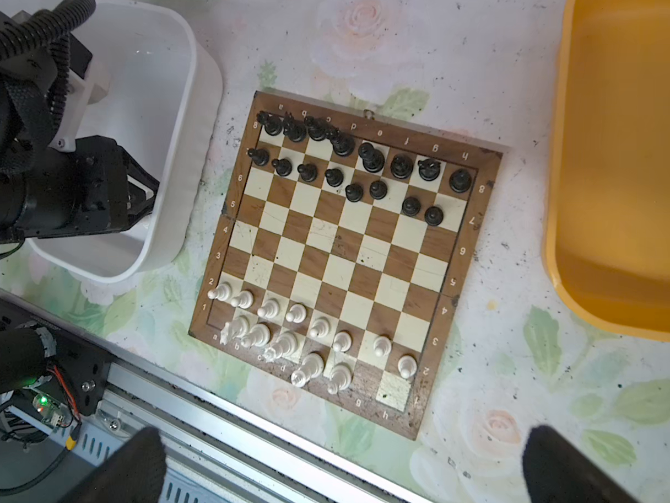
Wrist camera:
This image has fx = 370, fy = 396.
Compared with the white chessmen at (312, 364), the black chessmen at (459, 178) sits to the right in the photo.
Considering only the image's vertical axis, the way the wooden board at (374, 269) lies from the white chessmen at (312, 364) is up.
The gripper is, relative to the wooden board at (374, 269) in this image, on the left.
